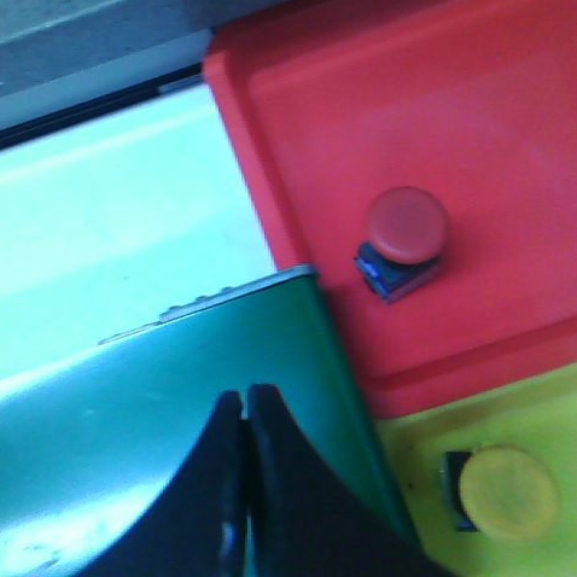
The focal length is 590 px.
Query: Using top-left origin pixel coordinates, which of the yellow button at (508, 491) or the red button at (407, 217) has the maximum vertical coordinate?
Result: The yellow button.
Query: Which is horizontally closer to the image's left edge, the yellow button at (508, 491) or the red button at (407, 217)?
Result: The red button.
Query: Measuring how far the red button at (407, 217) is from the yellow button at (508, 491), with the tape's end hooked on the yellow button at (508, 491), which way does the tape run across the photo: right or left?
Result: Left.
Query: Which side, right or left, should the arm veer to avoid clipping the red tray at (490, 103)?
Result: Left.
